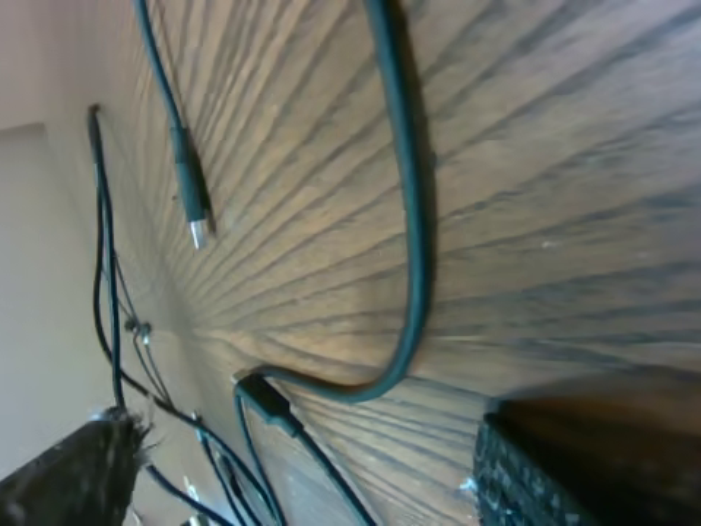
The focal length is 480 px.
Q1. Camera distance of the spot at (x=530, y=262)?
Options: 7.7cm | 15.6cm
A1. 7.7cm

Q2. Camera distance of the spot at (x=170, y=119)?
Options: 11.6cm | 19.7cm
A2. 19.7cm

Q3. Camera distance of the spot at (x=378, y=374)?
Options: 77.3cm | 12.9cm | 23.4cm | 42.5cm
A3. 12.9cm

Q4. Camera distance of the spot at (x=555, y=367)?
Options: 42.1cm | 24.3cm | 14.1cm | 8.1cm
A4. 8.1cm

Q5. Camera distance of the spot at (x=329, y=475)?
Options: 18.0cm | 34.4cm
A5. 18.0cm

